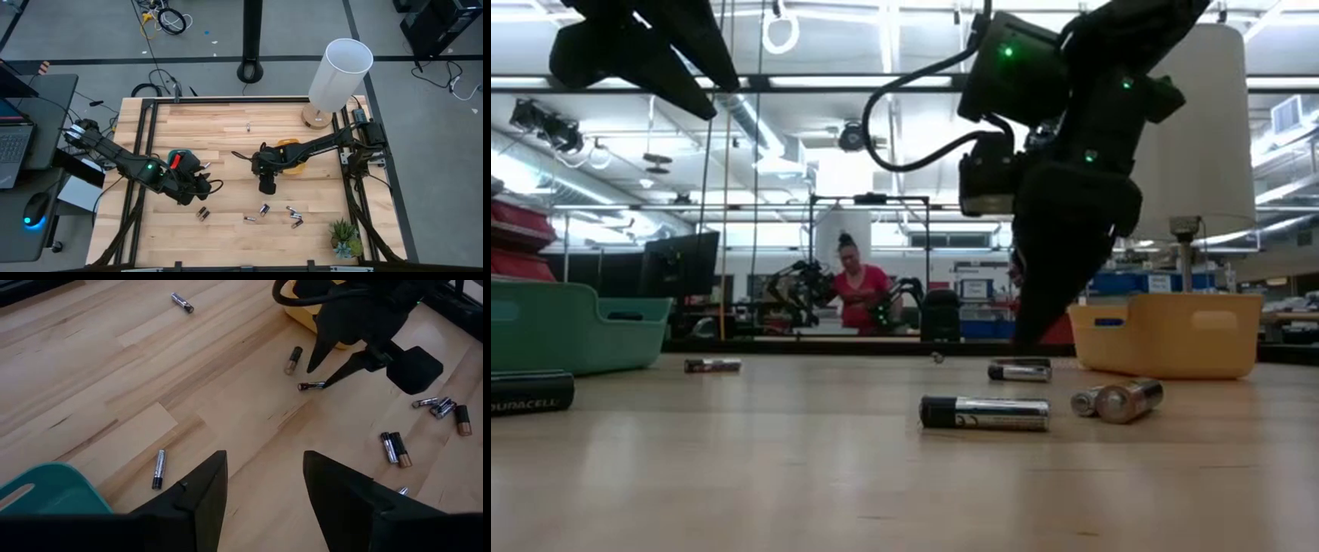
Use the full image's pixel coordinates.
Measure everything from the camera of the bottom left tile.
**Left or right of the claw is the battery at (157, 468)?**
left

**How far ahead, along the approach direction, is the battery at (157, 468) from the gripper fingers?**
~0.138 metres

